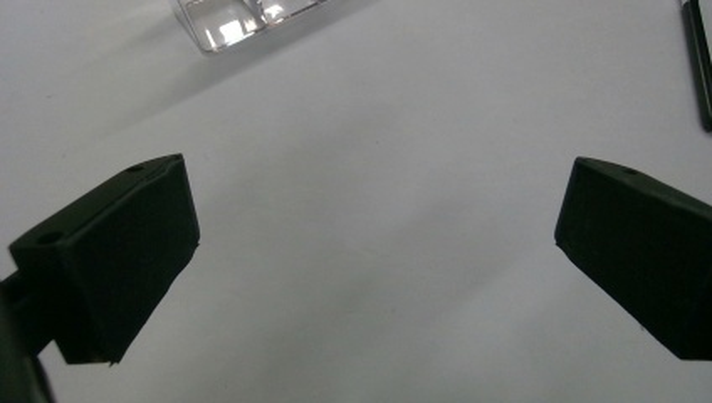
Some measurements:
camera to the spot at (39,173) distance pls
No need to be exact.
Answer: about 19 cm
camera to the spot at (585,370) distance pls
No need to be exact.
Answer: about 14 cm
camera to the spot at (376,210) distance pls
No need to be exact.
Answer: about 18 cm
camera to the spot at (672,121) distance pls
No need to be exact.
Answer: about 19 cm
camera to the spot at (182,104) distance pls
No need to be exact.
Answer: about 21 cm
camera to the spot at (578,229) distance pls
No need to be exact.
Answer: about 8 cm
